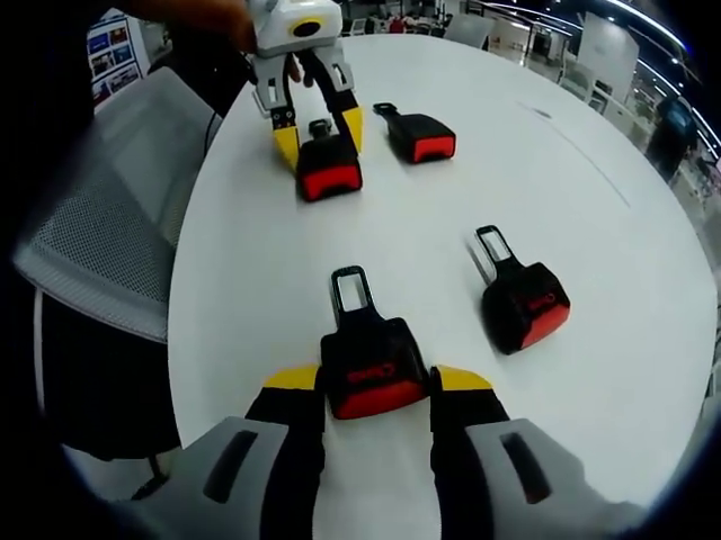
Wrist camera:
Q: Is the separation between pixel (392, 177) and the camera under 10 centimeters? Answer yes or no.
A: no
Q: Give me the depth of pixel (386, 255).
A: Looks like 16.0 centimeters.
Q: Please report the distance between the lens and pixel (499, 225).
A: Somewhere near 17.0 centimeters.
Q: i need the depth for pixel (507, 234)
A: Approximately 16.5 centimeters.
